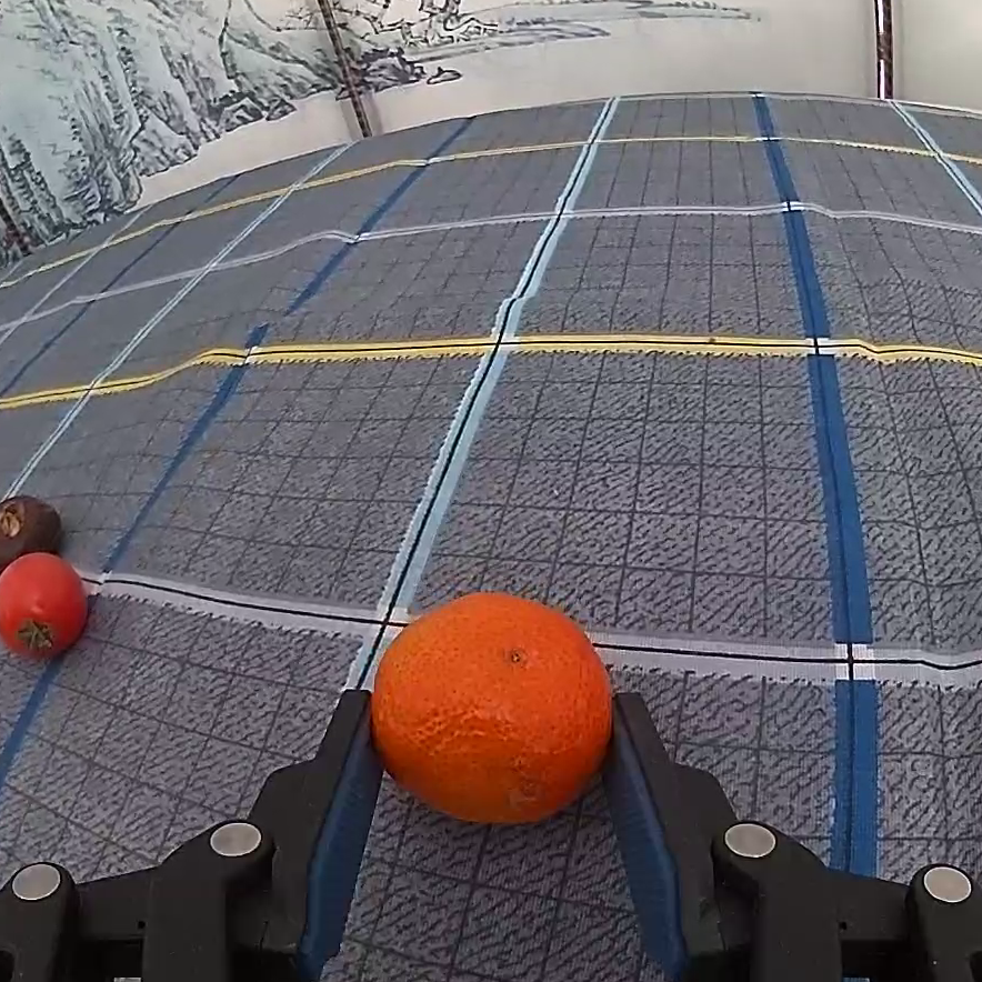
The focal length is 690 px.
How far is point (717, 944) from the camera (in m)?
0.063
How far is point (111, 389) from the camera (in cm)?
28.1
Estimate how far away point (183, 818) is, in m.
0.134
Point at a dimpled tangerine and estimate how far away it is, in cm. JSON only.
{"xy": [492, 723], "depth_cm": 10.0}
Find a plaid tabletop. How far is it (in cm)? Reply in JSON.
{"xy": [709, 446], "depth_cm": 17.3}
